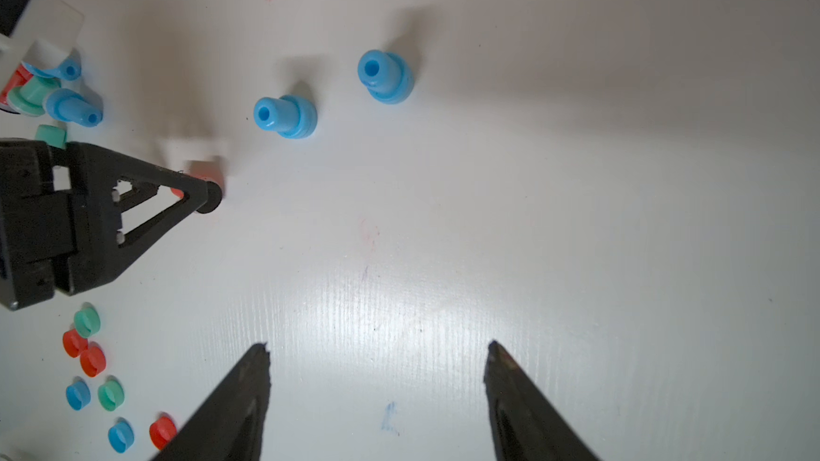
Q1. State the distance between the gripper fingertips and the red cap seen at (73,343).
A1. ~39.5 centimeters.

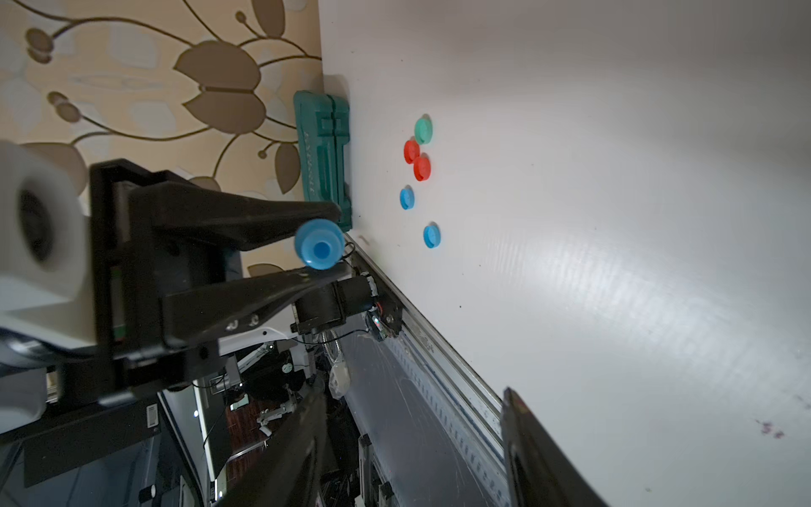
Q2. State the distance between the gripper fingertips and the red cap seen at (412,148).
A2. ~28.3 centimeters.

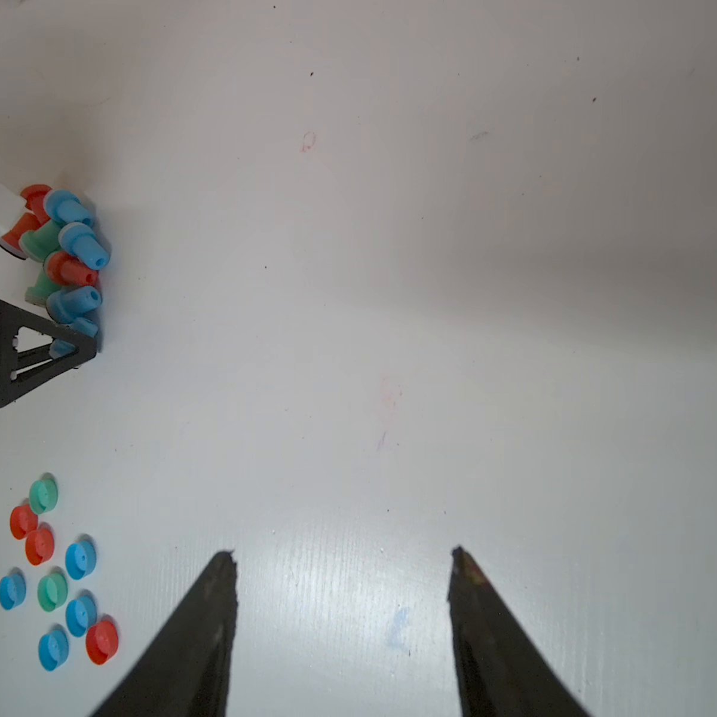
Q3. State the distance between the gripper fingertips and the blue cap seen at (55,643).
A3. ~36.8 centimeters.

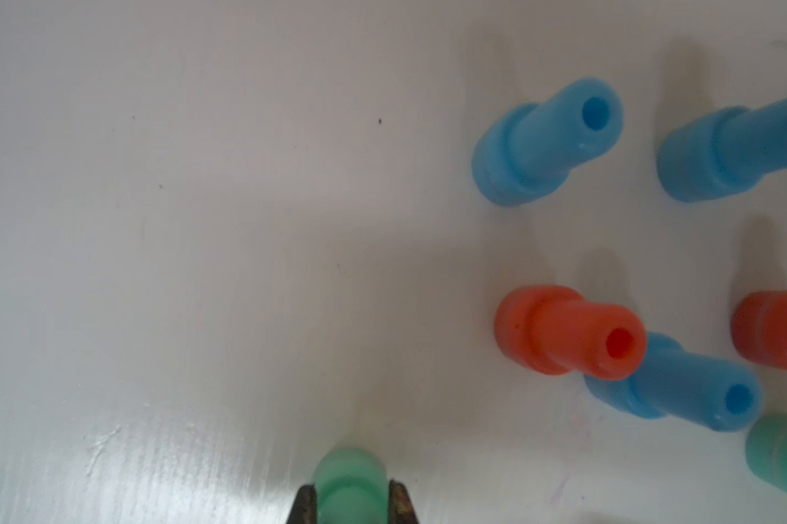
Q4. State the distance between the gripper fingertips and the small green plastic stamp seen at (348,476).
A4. ~1.7 centimeters.

